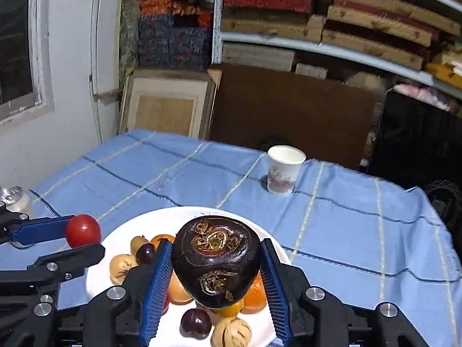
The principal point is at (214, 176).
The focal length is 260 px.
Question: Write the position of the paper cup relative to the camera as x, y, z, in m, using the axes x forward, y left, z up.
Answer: (0.478, -0.137, 0.042)

